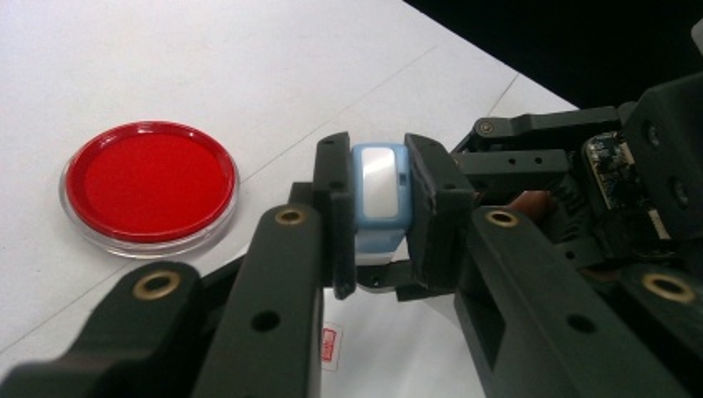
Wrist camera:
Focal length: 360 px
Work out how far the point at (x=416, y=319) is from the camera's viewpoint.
~0.19 m.
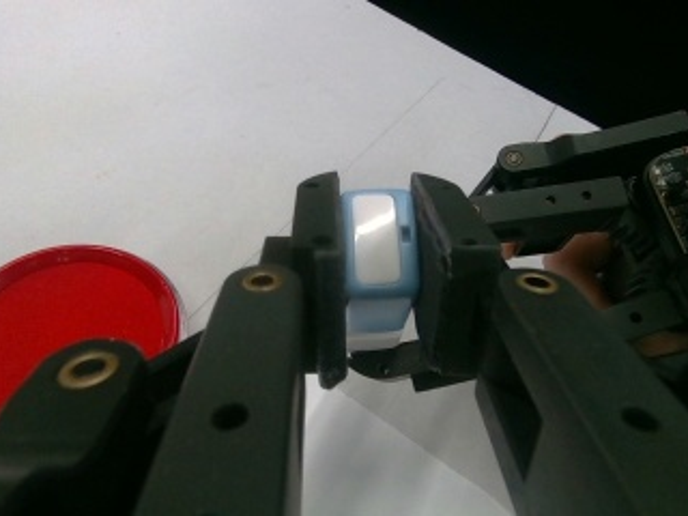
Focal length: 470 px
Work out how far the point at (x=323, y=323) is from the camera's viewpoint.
~0.09 m.
